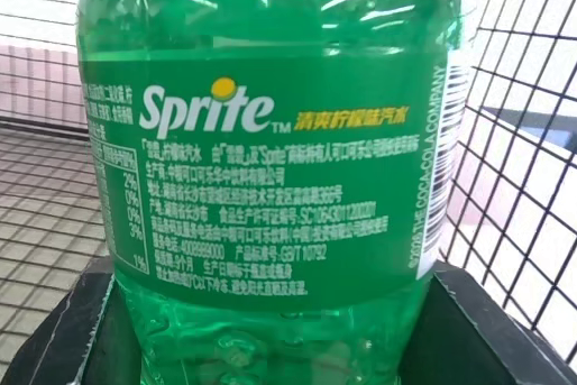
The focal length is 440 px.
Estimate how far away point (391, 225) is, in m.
0.062
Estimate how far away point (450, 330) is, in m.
0.070
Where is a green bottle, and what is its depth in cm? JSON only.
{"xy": [225, 166], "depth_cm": 5.7}
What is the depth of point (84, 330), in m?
0.066
